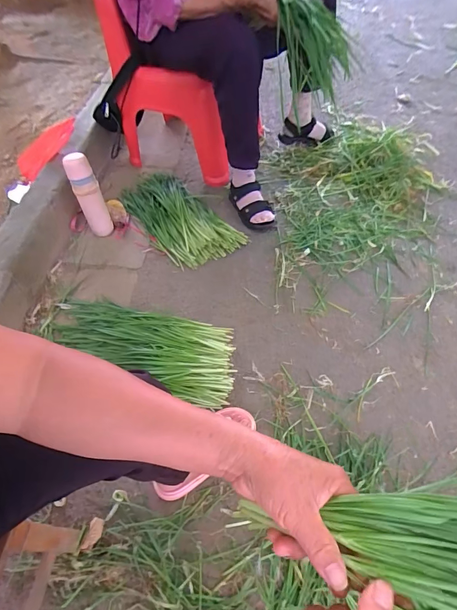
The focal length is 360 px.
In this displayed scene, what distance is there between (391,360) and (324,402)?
20.8 centimetres

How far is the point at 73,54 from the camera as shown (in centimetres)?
191.8

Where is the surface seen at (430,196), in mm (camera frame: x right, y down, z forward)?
(650, -338, 1196)

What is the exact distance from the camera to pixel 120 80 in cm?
122.9

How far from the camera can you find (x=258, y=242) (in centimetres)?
111.7

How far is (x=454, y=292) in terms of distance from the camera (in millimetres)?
956

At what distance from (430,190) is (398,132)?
0.225 meters

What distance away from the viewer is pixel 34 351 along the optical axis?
295mm

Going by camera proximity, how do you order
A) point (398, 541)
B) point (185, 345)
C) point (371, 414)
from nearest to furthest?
point (398, 541) → point (371, 414) → point (185, 345)

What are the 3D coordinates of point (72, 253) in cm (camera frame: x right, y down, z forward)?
(-47.5, -14.7, 114.4)

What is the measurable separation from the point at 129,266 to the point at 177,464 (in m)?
0.878

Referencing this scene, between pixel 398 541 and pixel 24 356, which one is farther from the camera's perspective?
pixel 24 356

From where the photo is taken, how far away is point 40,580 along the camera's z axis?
537 mm

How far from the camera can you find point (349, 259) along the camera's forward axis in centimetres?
104.1

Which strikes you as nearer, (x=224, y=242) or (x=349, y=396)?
(x=349, y=396)

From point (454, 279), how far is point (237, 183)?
0.694 meters

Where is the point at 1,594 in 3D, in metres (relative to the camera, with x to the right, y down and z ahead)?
(-0.411, 0.524, 0.597)

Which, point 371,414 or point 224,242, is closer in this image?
point 371,414

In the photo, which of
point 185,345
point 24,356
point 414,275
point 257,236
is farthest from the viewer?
point 257,236

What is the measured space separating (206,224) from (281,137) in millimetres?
534

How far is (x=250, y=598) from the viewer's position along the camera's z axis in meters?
0.563

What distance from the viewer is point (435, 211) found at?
1158 mm

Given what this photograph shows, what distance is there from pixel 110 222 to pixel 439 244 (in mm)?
979
